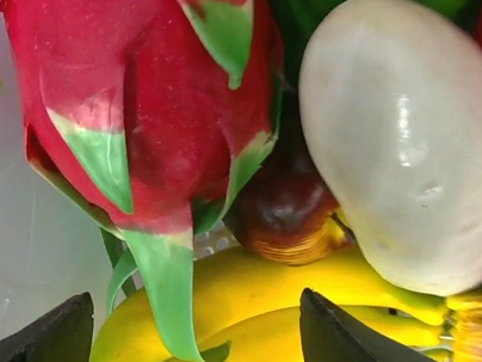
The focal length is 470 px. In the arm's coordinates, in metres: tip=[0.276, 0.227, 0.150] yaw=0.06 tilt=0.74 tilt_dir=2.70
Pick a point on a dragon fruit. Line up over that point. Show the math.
Dragon fruit: pixel (148, 55)
Spot straight below the gripper: (292, 226)
Offset right in the picture: about -0.019 m
Offset up in the picture: about 0.071 m
Picture right, in the arm's axes = (cos(yaw), sin(yaw)) = (cos(0.06), sin(0.06)) = (0.998, 0.060)
Picture up, in the arm's axes = (-sin(yaw), cos(yaw)) = (-0.060, 0.998)
Move = offset right * picture right + offset up * picture up = -0.019 * (0.998, 0.060) + 0.071 * (-0.060, 0.998) = (-0.023, 0.070) m
Target = tip + move = (0.276, 0.227) + (-0.023, 0.070) = (0.253, 0.297) m
Length of the move = sqrt((-0.023)^2 + 0.070^2) = 0.074 m
Already lined up (within 0.02 m)? 0.074 >= 0.02, so no
